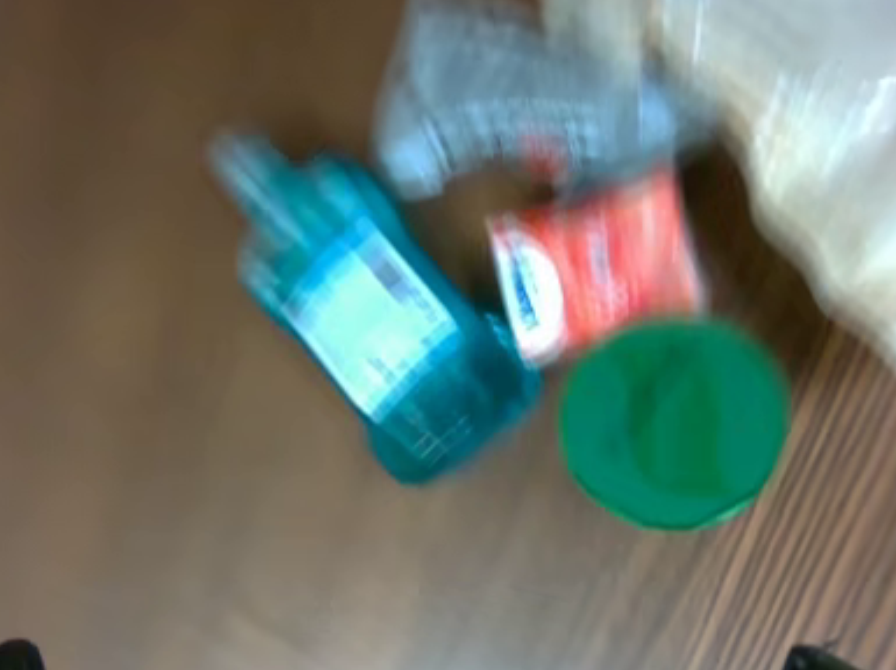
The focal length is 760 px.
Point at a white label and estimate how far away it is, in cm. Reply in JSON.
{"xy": [368, 319], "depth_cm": 29.9}
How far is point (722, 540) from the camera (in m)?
0.288
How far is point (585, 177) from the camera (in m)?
0.271
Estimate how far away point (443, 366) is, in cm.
28.9
